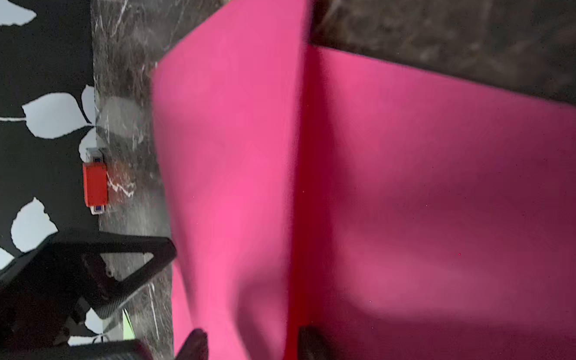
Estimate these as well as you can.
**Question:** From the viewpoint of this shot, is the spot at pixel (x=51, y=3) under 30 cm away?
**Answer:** no

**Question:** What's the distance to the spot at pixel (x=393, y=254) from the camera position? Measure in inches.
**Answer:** 2.8 in

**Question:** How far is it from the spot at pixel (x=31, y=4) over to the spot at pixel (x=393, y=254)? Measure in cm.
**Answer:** 60.7 cm

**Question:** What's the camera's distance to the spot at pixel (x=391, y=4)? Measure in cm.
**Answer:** 7.0 cm

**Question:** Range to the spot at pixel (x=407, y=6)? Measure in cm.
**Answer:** 6.7 cm

